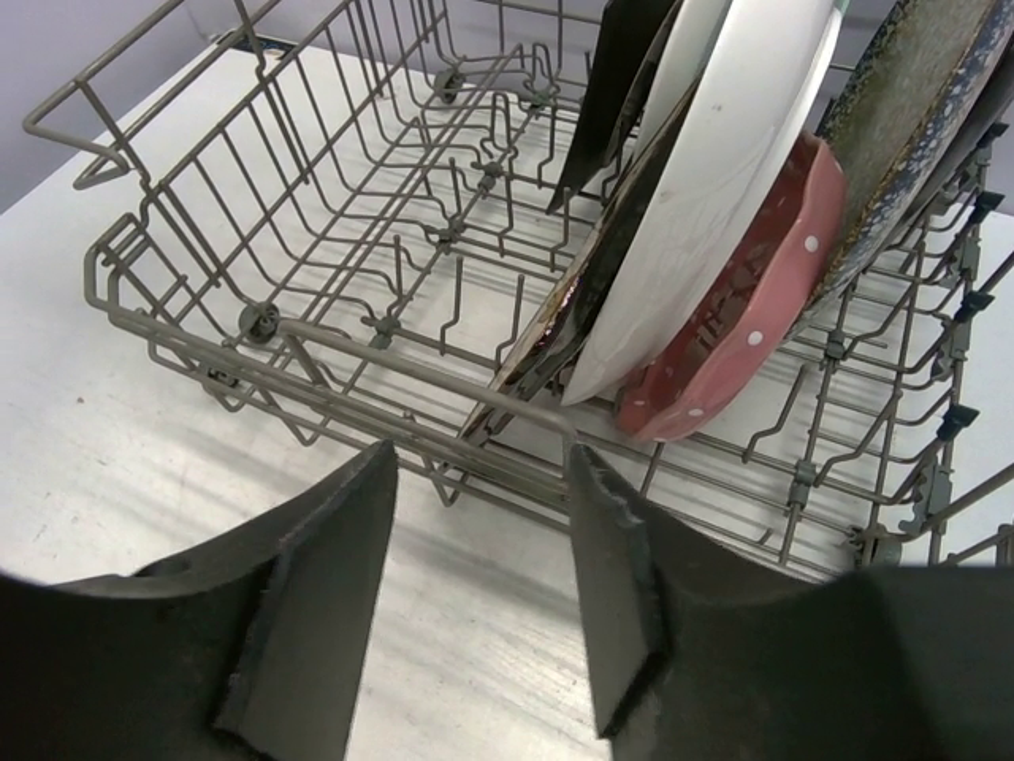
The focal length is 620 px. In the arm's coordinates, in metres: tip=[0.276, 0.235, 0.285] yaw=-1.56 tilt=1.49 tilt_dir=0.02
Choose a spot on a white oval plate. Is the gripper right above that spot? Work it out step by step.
White oval plate: pixel (769, 62)
Spot straight below the gripper: (534, 670)
Gap right in the image ≈ 0.083 m
Gap up in the image ≈ 0.104 m
Image right, in the arm's axes = (cos(yaw), sin(yaw)) = (cos(-1.56), sin(-1.56)) = (0.011, -1.000)
Image up, in the arm's axes = (-sin(yaw), cos(yaw)) = (1.000, 0.011)
Move = gap right · image right + gap up · image up = 0.083 · (0.011, -1.000) + 0.104 · (1.000, 0.011) = (0.105, -0.082) m
Target = tip + move = (0.276, 0.235) + (0.105, -0.082) = (0.381, 0.153) m
Length of the move = √(0.105² + (-0.082)²) = 0.133 m
Lined up (within 0.02 m)? 0.133 ≥ 0.02, so no
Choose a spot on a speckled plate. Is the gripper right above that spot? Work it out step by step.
Speckled plate: pixel (758, 294)
Spot straight below the gripper: (534, 670)
Gap right in the image ≈ 0.109 m
Gap up in the image ≈ 0.115 m
Image right, in the arm's axes = (cos(yaw), sin(yaw)) = (cos(-1.56), sin(-1.56)) = (0.011, -1.000)
Image up, in the arm's axes = (-sin(yaw), cos(yaw)) = (1.000, 0.011)
Move = gap right · image right + gap up · image up = 0.109 · (0.011, -1.000) + 0.115 · (1.000, 0.011) = (0.116, -0.108) m
Target = tip + move = (0.276, 0.235) + (0.116, -0.108) = (0.392, 0.127) m
Length of the move = √(0.116² + (-0.108)²) = 0.158 m
Lined up (within 0.02 m)? 0.158 ≥ 0.02, so no
